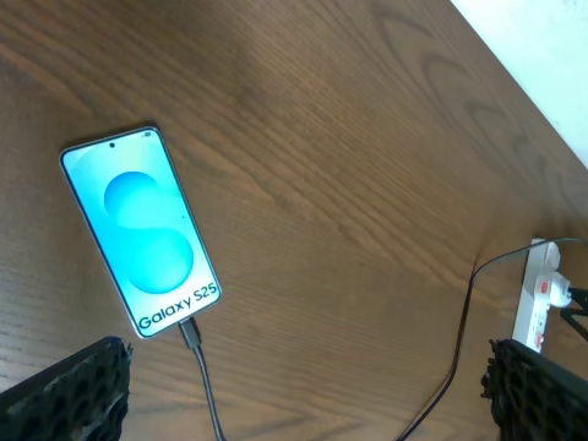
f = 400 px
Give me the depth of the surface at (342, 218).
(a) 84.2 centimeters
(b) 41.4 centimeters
b
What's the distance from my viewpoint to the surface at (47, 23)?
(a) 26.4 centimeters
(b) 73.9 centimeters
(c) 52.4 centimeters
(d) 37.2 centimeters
a
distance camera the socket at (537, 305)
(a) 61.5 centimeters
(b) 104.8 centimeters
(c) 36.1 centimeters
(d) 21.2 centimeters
a
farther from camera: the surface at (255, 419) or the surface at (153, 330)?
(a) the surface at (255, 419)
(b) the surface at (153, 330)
a
